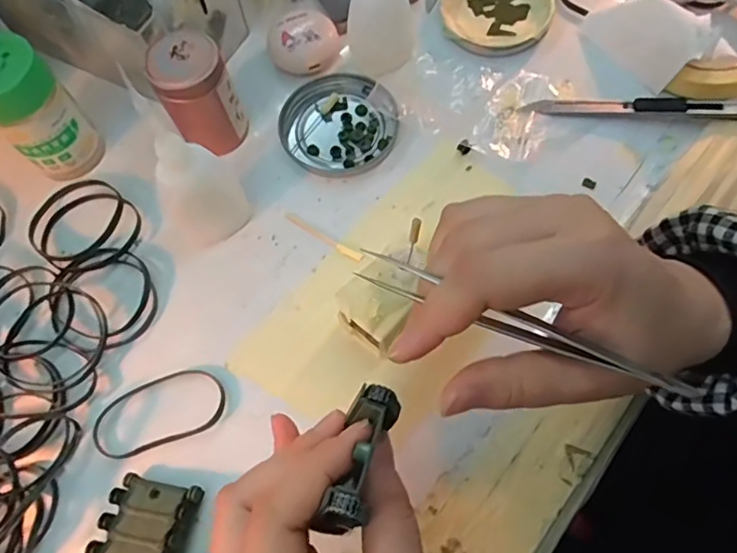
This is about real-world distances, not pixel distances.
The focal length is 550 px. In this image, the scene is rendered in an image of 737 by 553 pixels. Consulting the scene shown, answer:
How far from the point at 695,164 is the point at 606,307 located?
221 mm

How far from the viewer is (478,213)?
21.0 centimetres

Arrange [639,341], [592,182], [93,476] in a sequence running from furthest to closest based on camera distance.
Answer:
1. [592,182]
2. [93,476]
3. [639,341]

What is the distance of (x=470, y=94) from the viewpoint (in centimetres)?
38.8

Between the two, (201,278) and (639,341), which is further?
(201,278)

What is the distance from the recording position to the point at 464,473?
28.8 cm

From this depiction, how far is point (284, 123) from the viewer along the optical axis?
0.385 m

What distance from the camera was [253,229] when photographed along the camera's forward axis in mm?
362

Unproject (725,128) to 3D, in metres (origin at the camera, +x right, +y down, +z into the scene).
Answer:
(0.231, -0.095, 0.351)

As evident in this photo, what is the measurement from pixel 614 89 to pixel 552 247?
270mm

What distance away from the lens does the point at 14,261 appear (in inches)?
14.19

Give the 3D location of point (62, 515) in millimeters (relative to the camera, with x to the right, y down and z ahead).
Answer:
(-163, 129, 299)

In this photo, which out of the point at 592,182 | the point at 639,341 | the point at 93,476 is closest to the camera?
the point at 639,341

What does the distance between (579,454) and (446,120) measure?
226 mm

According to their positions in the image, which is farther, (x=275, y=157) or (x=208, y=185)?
(x=275, y=157)

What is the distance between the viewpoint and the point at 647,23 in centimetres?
36.4

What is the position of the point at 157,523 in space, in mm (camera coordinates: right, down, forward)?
(-105, 124, 277)

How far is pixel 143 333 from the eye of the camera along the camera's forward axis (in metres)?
0.339

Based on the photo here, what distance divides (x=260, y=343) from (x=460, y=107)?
0.680 feet

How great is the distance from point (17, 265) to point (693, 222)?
0.385 metres

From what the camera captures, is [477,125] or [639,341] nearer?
[639,341]

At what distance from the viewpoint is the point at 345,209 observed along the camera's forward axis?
1.180 feet

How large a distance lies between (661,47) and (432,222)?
0.667 feet
